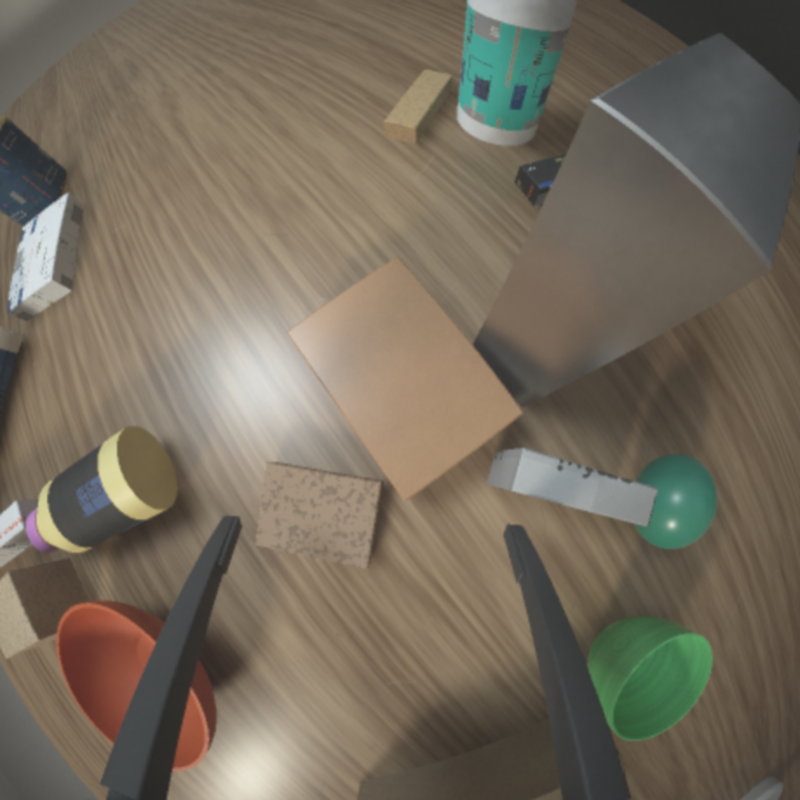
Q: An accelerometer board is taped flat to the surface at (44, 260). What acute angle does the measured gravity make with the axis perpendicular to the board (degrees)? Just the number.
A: 1
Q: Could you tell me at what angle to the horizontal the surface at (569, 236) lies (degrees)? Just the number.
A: 90
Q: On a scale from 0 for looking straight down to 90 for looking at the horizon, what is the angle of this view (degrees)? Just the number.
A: 9
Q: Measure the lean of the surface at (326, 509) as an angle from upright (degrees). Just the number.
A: 90
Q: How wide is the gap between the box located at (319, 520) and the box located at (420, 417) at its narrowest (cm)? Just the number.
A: 0.5
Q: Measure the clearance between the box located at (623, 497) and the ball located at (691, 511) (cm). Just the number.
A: 0.7
